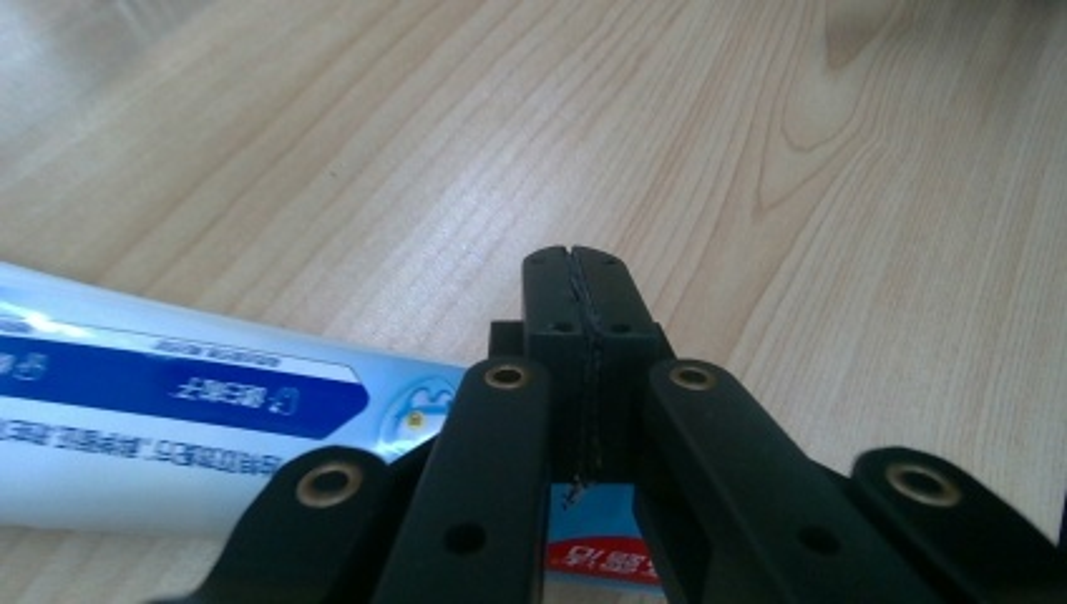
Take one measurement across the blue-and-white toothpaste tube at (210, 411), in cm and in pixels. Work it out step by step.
Physical size: about 4.0 cm
Opposite edges: (183, 533), (231, 319)
Size in pixels = sqrt((231 - 183)^2 + (533 - 319)^2) = 219 px
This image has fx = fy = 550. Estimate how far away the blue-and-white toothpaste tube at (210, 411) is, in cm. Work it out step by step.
Distance = focal length * physical size / size in pixels = 550 * 4.0 / 219 = 10.0 cm
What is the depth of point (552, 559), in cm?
8.2
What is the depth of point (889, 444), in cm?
13.9
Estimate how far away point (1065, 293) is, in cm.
16.4
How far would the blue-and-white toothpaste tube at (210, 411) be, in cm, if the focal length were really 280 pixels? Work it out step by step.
Distance = focal length * physical size / size in pixels = 280 * 4.0 / 219 = 5.1 cm
